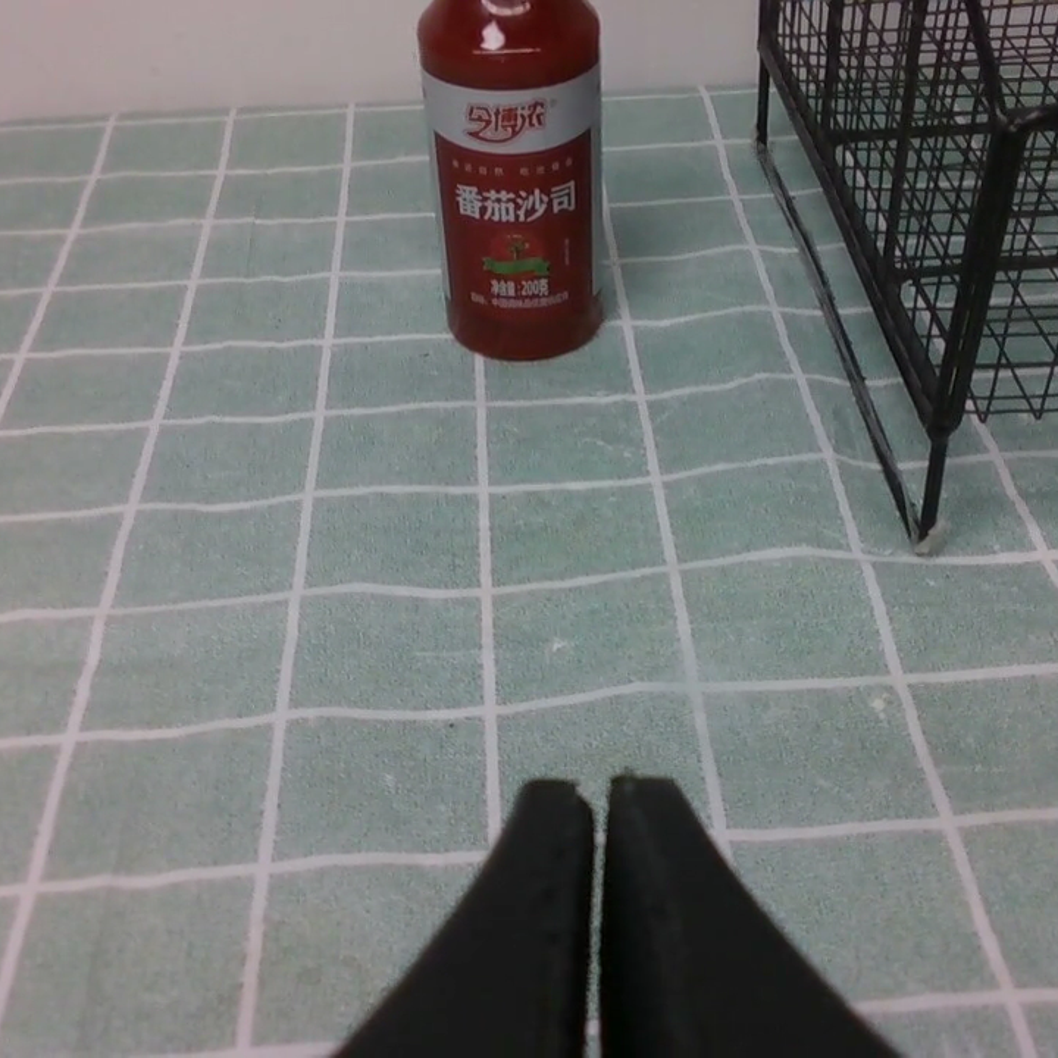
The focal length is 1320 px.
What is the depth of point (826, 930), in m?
0.261
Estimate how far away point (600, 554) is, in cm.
34.3
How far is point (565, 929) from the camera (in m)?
0.088
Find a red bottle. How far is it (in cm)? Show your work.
Location: (509, 191)
Edges: (436, 182), (601, 179)
Span in the image = √((601 − 436)² + (182 − 179)²) = 165 px
True span ≈ 4.7 cm
Depth = focal length × true span / span in the image = 1320 × 4.7 / 165 = 37.6 cm
